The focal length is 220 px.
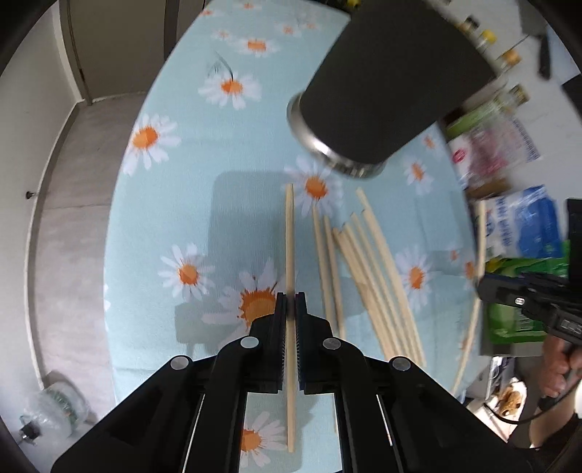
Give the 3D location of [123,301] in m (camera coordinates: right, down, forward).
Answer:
(-0.110, 0.038, 0.113)

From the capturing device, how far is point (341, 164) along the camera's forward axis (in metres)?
0.19

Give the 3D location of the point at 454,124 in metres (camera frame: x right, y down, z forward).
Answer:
(0.311, -0.226, 0.300)

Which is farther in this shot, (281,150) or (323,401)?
(281,150)

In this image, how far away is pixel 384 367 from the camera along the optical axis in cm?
7.2

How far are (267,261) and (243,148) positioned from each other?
9.1 cm

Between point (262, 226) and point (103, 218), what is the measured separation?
3.687ft

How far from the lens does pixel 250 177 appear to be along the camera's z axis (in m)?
0.16

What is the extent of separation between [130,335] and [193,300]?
0.174 feet

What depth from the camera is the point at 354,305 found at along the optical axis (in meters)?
0.17

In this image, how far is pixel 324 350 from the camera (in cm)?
7.8

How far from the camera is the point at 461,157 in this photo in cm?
27.1

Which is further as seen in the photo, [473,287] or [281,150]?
[473,287]

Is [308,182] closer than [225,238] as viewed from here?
No

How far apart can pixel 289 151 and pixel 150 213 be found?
0.392 ft

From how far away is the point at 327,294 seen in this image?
0.16 metres

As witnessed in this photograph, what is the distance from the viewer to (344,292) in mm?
167

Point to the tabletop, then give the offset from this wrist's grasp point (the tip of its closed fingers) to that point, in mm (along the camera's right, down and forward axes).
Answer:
(175, 203), offset (-80, -62, 8)
